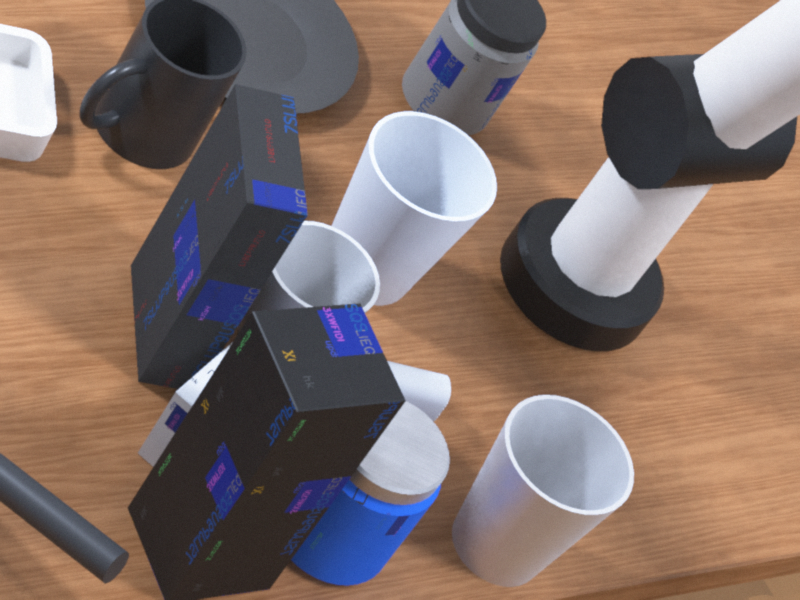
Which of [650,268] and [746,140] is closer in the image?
[746,140]

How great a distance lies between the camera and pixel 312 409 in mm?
1545

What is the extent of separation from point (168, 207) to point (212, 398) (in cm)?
20.4

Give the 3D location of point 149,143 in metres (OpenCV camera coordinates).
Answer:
(-0.164, -0.102, 1.872)

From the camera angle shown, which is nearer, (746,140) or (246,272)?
(246,272)

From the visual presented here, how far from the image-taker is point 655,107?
183.1cm

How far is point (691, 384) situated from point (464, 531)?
27.3 cm

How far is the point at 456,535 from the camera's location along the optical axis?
1.795 meters

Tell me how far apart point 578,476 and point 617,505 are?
0.215 feet

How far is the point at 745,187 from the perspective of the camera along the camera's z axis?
2146 millimetres

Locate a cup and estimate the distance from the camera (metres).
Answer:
[424, 179], 1.903 metres

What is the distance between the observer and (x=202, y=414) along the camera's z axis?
1.624 m

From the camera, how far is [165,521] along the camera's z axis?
1.667 m

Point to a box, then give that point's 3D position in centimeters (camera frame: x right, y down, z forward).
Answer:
(218, 236), at (-10.7, -3.7, 168.3)

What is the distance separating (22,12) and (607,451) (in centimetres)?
50.3

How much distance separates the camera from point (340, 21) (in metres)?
2.043

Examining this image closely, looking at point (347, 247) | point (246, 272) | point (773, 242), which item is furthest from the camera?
point (773, 242)

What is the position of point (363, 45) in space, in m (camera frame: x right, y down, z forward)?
(-0.026, -0.183, 2.059)

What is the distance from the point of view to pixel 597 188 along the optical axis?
75.22 inches
